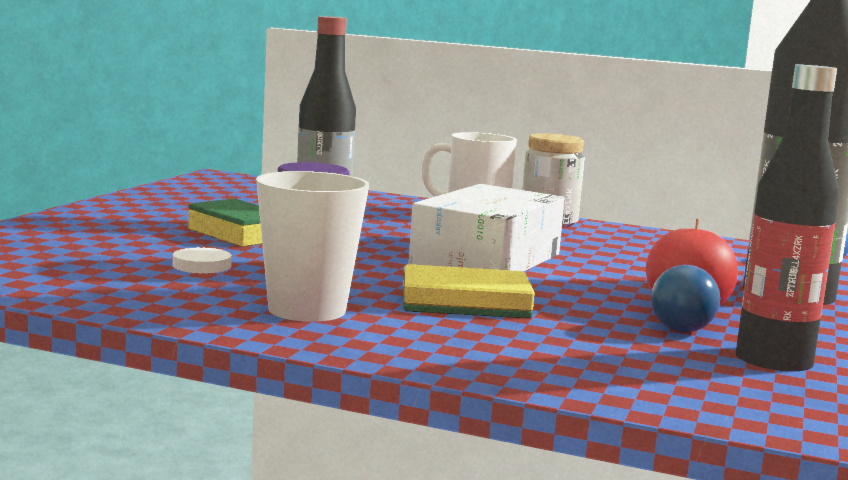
The sponge at [227, 221] is how far from the camera? I need it in cm. Digits only.
=> 115.1
What's the distance to the cup at [310, 241] from the camera position? I need it in cm. Digits only.
=> 88.7
Of the ball at [685, 298] and the spot at pixel [206, 234], which one is farther from the camera?
=> spot at pixel [206, 234]
Looking at this photo, is the spot at pixel [479, 230] or the bottle at [792, 234] farther from where the picture was taken?
=> spot at pixel [479, 230]
Compute the depth of the spot at pixel [297, 295] in camera coordinates. I need it in cm. Digits only.
=> 90.3
